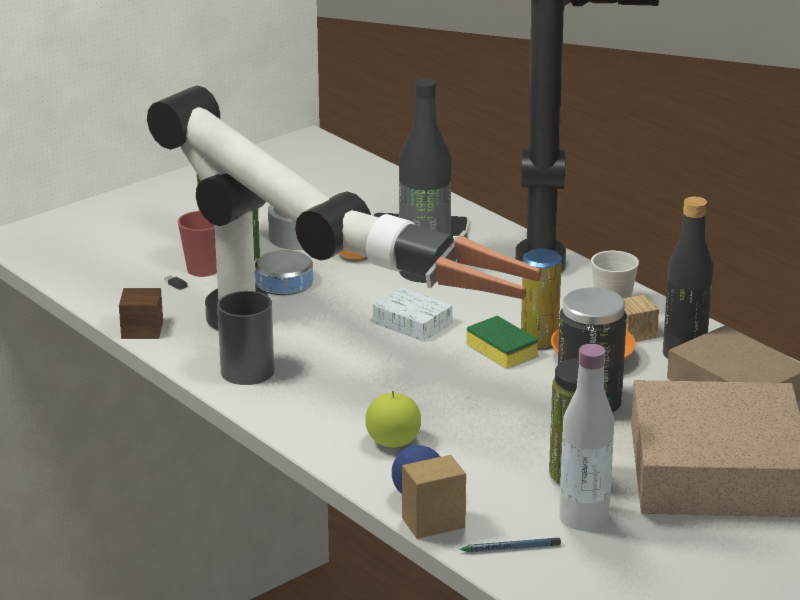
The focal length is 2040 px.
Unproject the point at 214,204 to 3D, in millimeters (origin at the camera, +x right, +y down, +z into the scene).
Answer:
(-253, -130, 2780)

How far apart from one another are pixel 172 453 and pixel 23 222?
0.592 meters

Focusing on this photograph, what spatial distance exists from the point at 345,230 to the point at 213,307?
324 mm

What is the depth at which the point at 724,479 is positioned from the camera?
2434 millimetres

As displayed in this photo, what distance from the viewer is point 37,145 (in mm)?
3156

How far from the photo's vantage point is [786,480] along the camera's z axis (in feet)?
7.975

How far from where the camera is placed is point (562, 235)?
17.128 ft

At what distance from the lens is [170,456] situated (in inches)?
140.95

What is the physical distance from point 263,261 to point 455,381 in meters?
0.400

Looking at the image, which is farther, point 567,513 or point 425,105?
point 425,105

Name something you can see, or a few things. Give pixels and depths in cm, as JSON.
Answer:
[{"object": "block", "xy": [641, 318], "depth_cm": 282.2}, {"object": "cup", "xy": [615, 272], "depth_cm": 285.9}]

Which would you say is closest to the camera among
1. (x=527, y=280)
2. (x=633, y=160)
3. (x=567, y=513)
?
(x=567, y=513)

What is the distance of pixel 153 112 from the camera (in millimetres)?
2788

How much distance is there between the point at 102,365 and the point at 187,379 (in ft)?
2.254

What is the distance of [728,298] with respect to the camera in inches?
193.52

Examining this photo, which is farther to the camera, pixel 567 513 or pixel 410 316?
pixel 410 316

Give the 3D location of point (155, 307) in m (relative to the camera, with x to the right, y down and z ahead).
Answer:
(-0.339, 0.010, 2.824)

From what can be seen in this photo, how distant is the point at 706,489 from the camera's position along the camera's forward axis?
2.442 m
